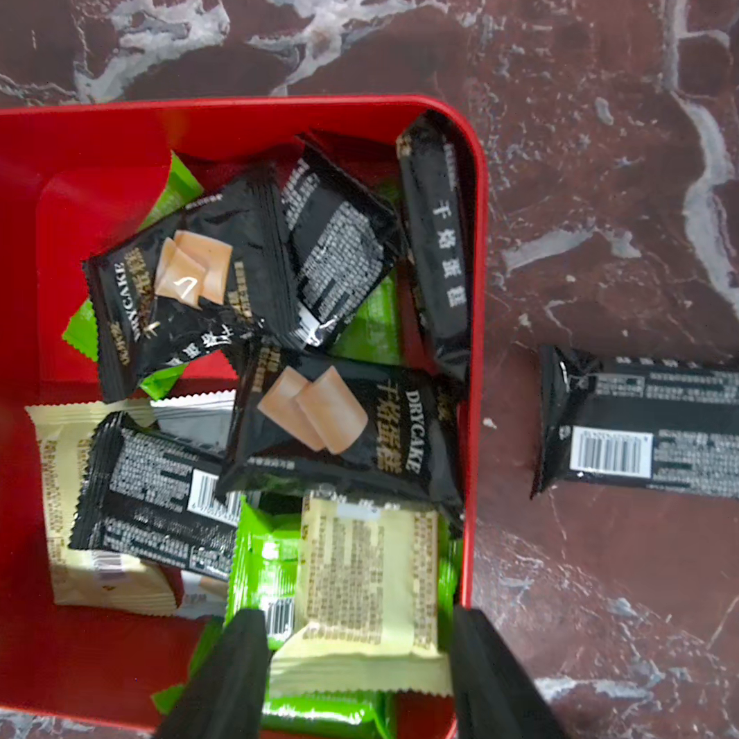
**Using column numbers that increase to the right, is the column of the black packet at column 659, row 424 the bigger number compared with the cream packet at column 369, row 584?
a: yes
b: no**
a

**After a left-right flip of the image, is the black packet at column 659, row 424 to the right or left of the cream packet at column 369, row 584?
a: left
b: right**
a

